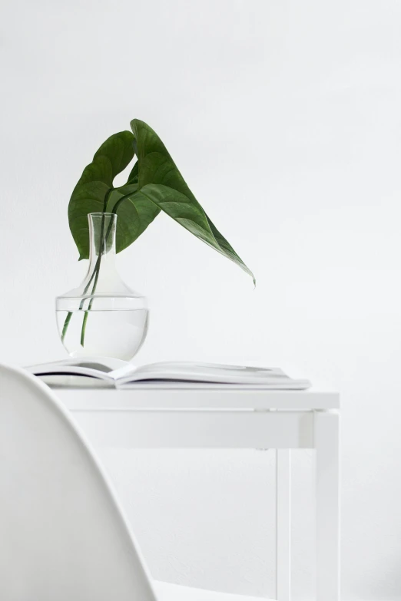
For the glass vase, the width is 0.14 metres.
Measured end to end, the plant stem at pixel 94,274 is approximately 0.26 metres.
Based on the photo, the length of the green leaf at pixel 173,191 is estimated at 0.31 metres.
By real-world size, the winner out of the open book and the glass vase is the open book.
